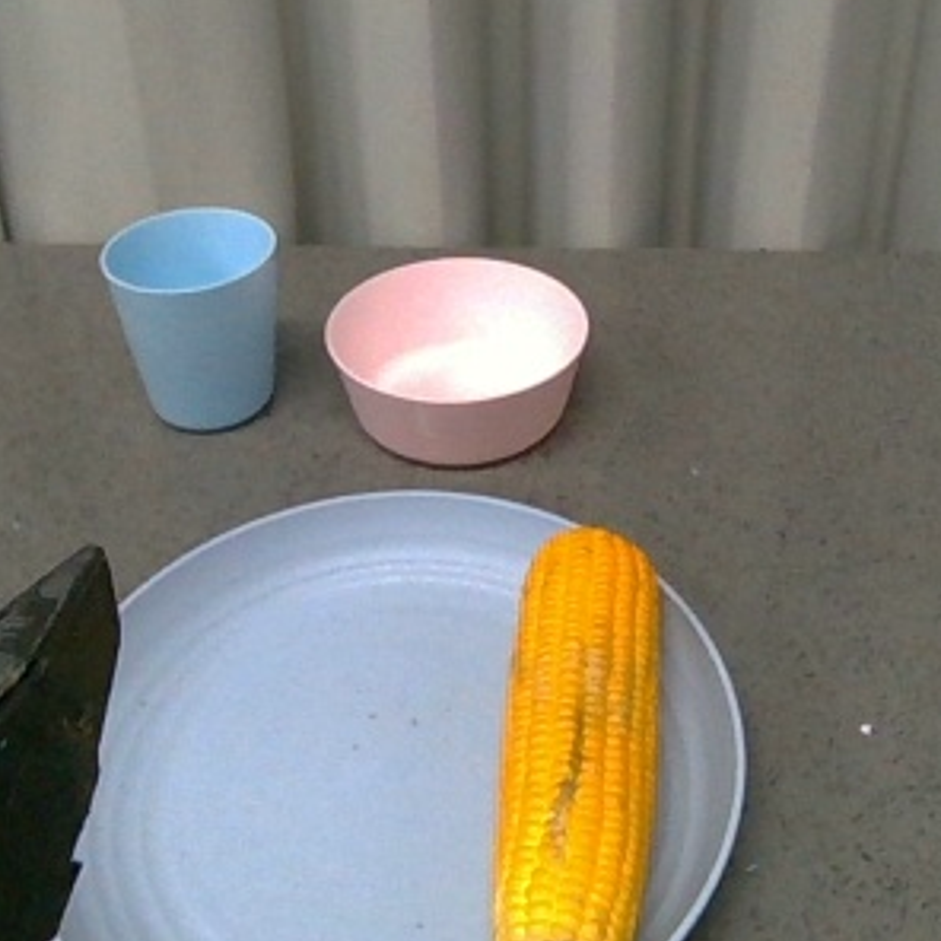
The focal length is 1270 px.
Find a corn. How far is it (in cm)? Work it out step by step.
Position in the image: (580, 764)
Edge pixels: (504, 765), (656, 774)
Span in the image = √((656 - 504)² + (774 - 765)²) = 152 px
Actual span ≈ 4.6 cm
Distance = focal length × actual span / span in the image = 1270 × 4.6 / 152 = 38.4 cm
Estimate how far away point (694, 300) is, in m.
0.705
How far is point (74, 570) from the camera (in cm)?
9.4
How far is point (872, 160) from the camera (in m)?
0.745
